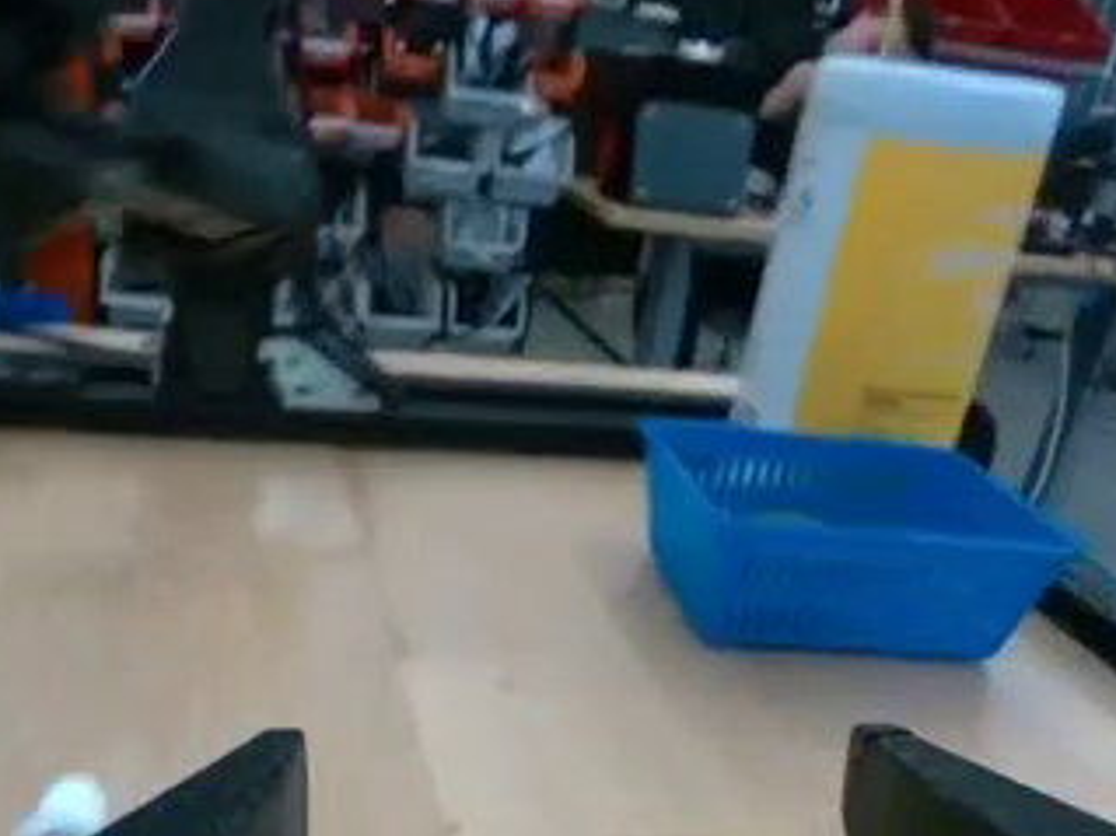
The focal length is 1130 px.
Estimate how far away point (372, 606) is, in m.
0.434
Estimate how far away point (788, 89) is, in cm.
208.1
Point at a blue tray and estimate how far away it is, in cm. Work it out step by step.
Location: (844, 543)
Edges: (653, 530), (1075, 556)
Span in the image = √((1075 - 653)² + (556 - 530)²) = 423 px
Physical span ≈ 16.0 cm
Depth = focal length · physical span / span in the image = 1130 · 16.0 / 423 = 42.7 cm
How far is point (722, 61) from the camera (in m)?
2.047
